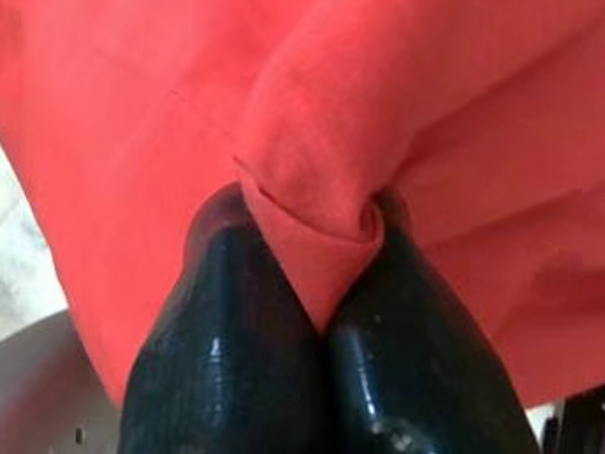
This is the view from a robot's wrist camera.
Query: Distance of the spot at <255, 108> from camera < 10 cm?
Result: yes
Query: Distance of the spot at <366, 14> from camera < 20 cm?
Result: yes
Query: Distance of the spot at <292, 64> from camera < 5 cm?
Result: no
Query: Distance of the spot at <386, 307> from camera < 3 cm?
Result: no
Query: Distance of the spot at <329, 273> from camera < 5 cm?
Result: no
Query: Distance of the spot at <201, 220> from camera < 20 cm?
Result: yes
